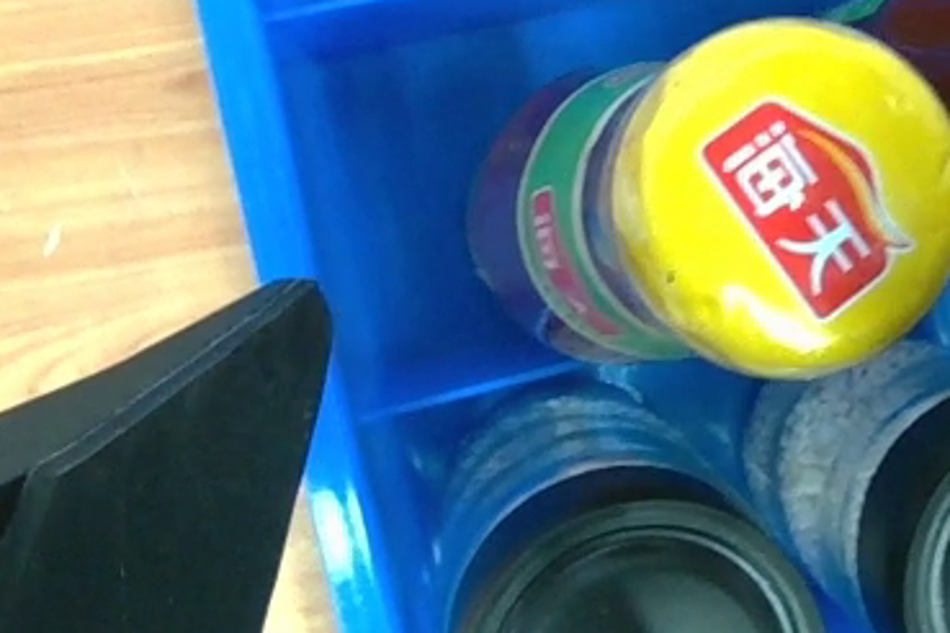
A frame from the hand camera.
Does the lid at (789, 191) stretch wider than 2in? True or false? false
